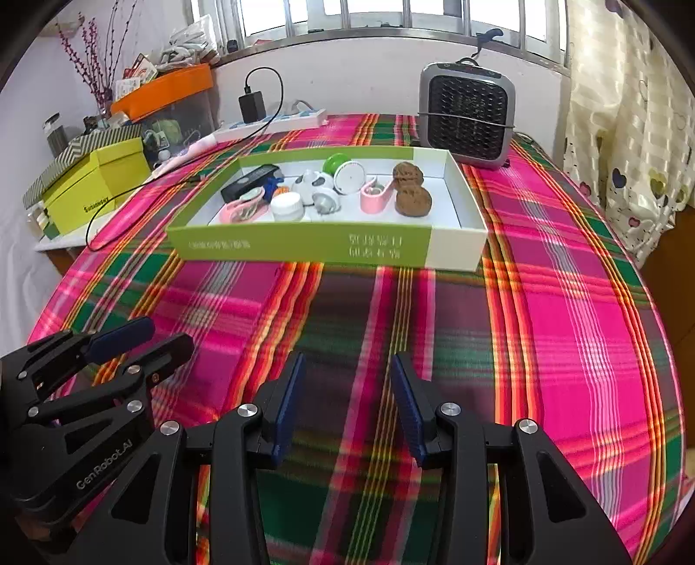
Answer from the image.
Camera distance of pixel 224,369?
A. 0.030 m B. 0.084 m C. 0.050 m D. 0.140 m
D
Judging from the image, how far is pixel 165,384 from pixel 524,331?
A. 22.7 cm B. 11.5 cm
A
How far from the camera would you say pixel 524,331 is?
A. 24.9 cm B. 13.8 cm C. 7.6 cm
B
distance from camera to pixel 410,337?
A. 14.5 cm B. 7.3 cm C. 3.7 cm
A
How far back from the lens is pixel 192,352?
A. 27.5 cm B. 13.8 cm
B
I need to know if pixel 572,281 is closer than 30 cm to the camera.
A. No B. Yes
B
